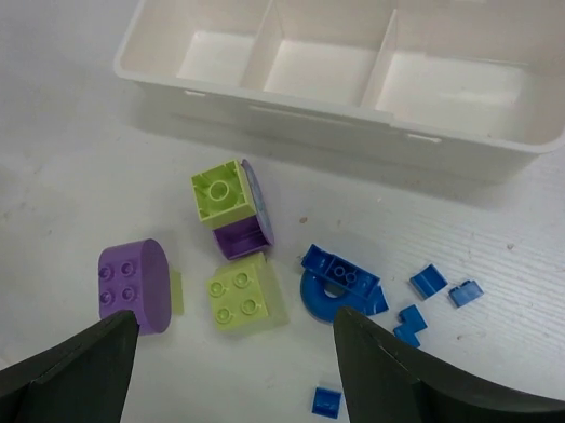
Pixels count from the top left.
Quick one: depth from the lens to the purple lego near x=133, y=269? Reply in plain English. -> Roughly 26.3 cm from the viewpoint.
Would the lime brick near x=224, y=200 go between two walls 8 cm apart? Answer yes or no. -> yes
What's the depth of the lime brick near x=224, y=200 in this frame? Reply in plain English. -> Somewhere near 25.5 cm.
